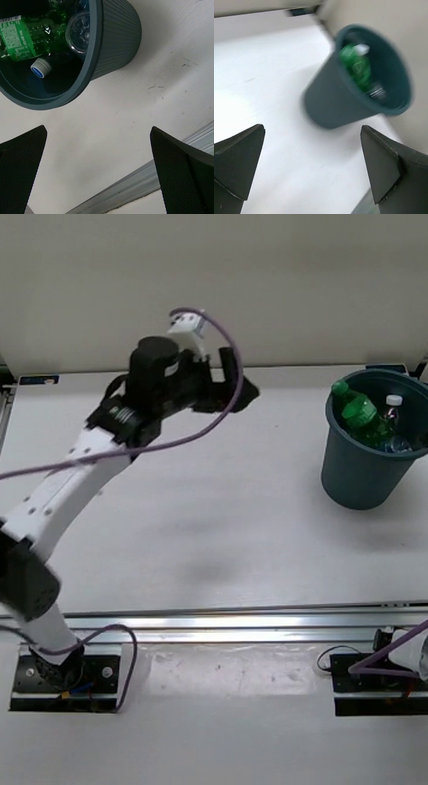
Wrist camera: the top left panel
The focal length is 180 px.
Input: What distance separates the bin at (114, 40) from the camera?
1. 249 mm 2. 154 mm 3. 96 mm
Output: 1.
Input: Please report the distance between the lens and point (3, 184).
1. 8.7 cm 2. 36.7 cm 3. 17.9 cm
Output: 1.
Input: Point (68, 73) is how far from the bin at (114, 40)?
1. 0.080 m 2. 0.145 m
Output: 2.
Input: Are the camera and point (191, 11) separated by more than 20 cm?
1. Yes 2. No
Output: 1.
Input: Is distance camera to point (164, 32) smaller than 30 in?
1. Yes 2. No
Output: 1.
